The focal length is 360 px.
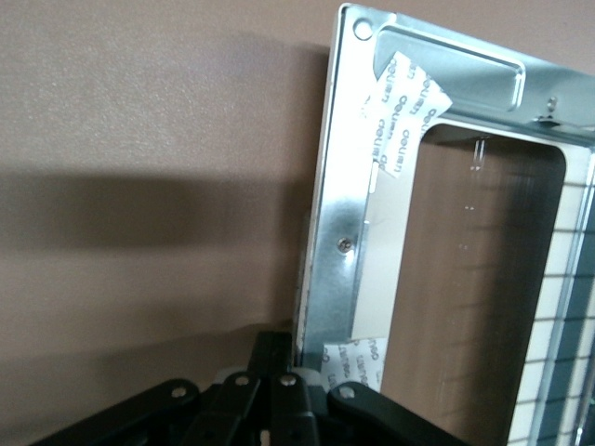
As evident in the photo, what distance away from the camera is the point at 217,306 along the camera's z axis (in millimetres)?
158

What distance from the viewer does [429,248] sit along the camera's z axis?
0.654 ft

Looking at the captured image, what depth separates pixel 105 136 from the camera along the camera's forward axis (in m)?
0.131

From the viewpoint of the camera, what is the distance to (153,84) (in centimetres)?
13.4

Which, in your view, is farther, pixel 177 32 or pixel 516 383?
pixel 516 383

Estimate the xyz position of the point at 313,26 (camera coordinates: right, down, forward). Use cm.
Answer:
(0.5, -8.6, 15.4)

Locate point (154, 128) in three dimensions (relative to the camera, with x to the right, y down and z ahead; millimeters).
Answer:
(-57, -37, 137)

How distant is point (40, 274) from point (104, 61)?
8.1 cm

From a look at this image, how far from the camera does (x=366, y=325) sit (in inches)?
5.60

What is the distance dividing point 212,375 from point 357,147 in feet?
0.390

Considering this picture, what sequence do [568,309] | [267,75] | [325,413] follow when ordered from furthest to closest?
[568,309] > [267,75] > [325,413]

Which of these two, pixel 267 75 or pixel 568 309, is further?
pixel 568 309

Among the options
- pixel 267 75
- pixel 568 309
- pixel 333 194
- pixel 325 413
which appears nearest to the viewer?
pixel 325 413

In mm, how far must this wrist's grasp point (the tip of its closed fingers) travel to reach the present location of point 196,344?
36

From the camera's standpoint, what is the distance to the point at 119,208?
13.6 cm

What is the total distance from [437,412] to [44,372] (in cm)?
21.3

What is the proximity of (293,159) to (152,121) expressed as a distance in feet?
0.195

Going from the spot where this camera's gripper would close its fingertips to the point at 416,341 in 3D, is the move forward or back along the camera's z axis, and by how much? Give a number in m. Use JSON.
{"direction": "forward", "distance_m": 0.052}

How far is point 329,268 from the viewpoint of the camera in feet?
0.431

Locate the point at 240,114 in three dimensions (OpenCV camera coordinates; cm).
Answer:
(-2.5, -4.5, 14.9)

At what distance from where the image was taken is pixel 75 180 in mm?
130

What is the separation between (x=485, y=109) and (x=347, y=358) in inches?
4.56

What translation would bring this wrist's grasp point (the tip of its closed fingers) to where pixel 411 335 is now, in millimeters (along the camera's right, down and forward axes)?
(73, 11, 50)

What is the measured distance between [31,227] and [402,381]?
0.197 meters

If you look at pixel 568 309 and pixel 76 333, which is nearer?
pixel 76 333

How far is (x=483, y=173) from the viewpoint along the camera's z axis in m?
0.205

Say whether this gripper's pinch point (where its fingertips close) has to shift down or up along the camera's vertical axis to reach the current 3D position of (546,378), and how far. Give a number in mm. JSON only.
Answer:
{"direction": "down", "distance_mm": 30}
